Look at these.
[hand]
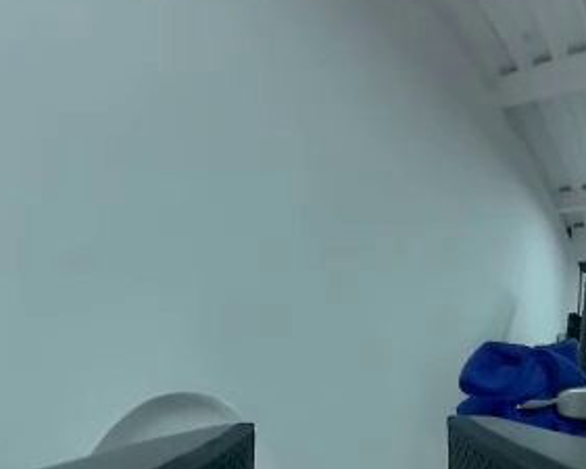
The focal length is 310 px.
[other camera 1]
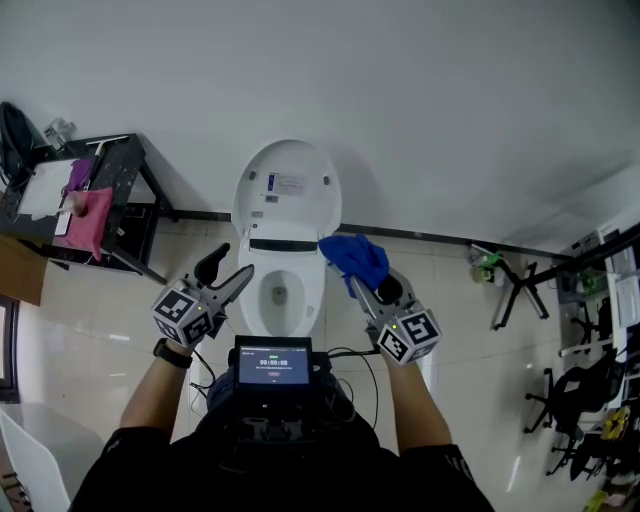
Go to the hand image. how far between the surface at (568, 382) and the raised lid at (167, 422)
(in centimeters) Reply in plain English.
Somewhere around 51.4 cm.

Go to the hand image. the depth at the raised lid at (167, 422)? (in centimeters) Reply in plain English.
The camera is 42.7 cm from the raised lid at (167, 422).

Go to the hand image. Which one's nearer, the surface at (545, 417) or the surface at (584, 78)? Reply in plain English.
I'd say the surface at (545, 417).

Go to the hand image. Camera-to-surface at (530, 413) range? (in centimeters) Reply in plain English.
17.4 cm, roughly.

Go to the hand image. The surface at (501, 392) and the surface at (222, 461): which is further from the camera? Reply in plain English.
The surface at (501, 392) is further.

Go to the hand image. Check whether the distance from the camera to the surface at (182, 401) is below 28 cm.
Nope.

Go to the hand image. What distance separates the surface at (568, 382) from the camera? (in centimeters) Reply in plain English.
17.6 cm or so.

